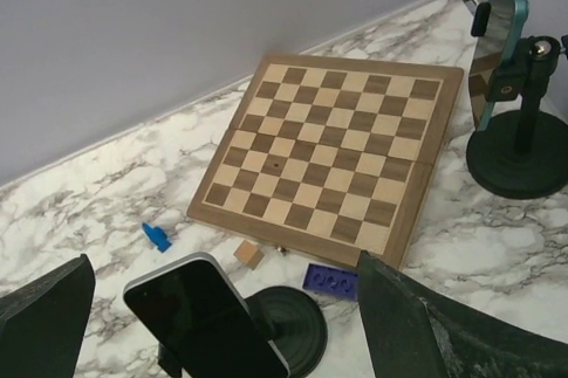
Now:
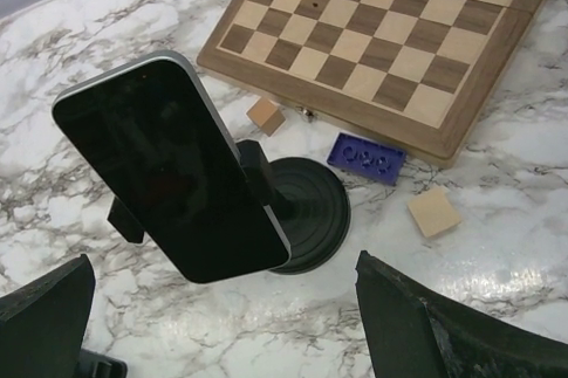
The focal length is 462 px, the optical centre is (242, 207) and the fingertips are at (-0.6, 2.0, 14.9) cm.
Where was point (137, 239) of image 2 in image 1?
[178, 375]
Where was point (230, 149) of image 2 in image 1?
[242, 305]
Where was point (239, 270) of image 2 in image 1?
out of view
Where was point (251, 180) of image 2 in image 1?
[259, 327]
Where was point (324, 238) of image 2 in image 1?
[309, 350]
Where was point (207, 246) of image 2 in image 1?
[229, 373]
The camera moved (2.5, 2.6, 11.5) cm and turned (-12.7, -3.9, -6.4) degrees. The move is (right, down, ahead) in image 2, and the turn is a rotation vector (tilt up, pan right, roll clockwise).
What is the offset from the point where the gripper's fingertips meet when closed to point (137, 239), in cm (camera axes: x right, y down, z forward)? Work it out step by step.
Match in image 1: (178, 375)
Lens distortion: small
Without the rotation = (178, 375) rotated by (12.7, 3.9, 6.4) degrees = (201, 260)
Shift in x = 201 - 137 = 64 px
Pixels from centre = 201 - 242 = -41 px
Depth = (focal length * move right - pixels from centre * move ahead) / shift = (462 * 2.5 - (-41) * 11.5) / 64 = (1155 - (-471.5)) / 64 = 1626.5 / 64 = 25.4 cm
Right of the camera = (x - centre x) * depth / focal length = (137 - 242) * 25.4 / 462 = -5.8 cm
Down from the camera = (y - centre y) * depth / focal length = (239 - 207) * 25.4 / 462 = 1.8 cm
Offset = (right, down, depth) - fingertips = (-5.8, 1.8, 25.4) - (-0.6, 2.0, 14.9) = (-5.2, -0.2, 10.5) cm
If I closed now, would that point be between the fingertips? no
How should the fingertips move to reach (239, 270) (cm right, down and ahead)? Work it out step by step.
Match in image 1: out of view, so can't triangulate
Depth ≈ 28.0 cm
Right of the camera = (x - centre x) * depth / focal length = (239 - 242) * 28.0 / 462 = -0.2 cm
Down from the camera = (y - centre y) * depth / focal length = (270 - 207) * 28.0 / 462 = 3.8 cm
Offset = (right, down, depth) - fingertips = (-0.2, 3.8, 28.0) - (-0.6, 2.0, 14.9) = (0.4, 1.8, 13.1) cm
If I closed now, would that point be between the fingertips? no
